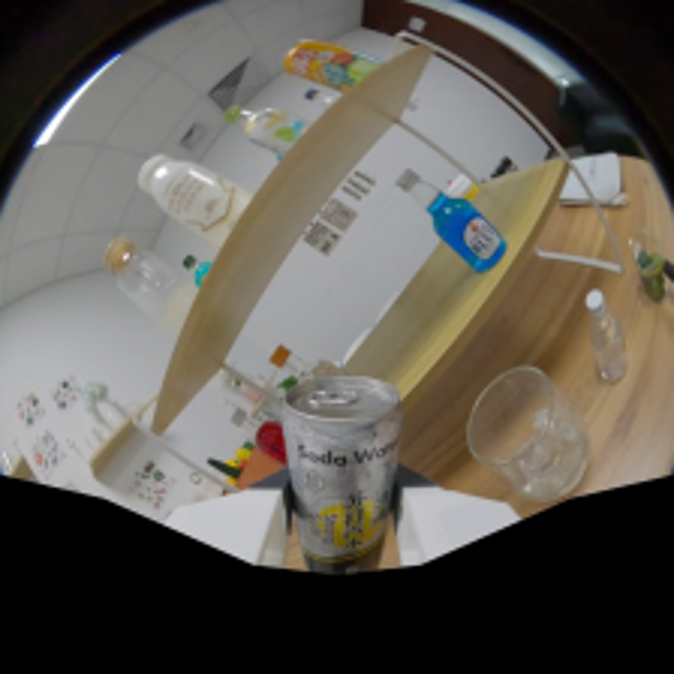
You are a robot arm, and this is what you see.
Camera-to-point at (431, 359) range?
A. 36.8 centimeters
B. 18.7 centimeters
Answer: B
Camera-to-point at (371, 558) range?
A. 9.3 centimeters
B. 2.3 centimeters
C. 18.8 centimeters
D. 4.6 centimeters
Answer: A
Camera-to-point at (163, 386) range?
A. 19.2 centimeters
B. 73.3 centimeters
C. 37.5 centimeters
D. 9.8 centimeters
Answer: A
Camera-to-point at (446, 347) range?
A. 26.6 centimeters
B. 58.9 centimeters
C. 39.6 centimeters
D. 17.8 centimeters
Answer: D
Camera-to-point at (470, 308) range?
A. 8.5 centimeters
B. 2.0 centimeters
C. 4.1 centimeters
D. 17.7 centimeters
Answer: D
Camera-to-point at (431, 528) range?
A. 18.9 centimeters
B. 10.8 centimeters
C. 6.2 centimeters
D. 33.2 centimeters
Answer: C
